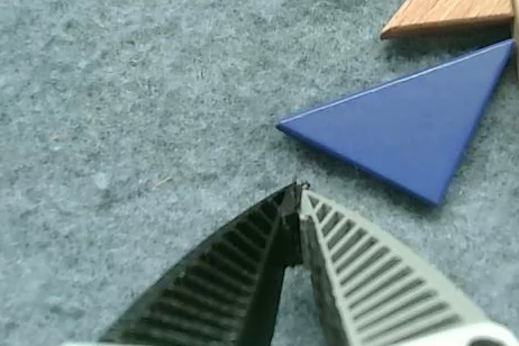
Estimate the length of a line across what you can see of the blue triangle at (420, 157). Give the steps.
Actual size ≈ 3.3 cm
Edges: (394, 81), (437, 204)
Size in the image = √((437 - 394)² + (204 - 81)²) = 130 px
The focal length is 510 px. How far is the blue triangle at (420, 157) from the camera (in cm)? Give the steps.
Depth = focal length · actual size / size in the image = 510 · 3.3 / 130 = 12.9 cm
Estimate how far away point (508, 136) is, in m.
0.14
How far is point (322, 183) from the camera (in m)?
0.14
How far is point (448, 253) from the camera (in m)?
0.13
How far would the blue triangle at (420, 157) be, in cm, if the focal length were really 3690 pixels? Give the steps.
Depth = focal length · actual size / size in the image = 3690 · 3.3 / 130 = 93.7 cm
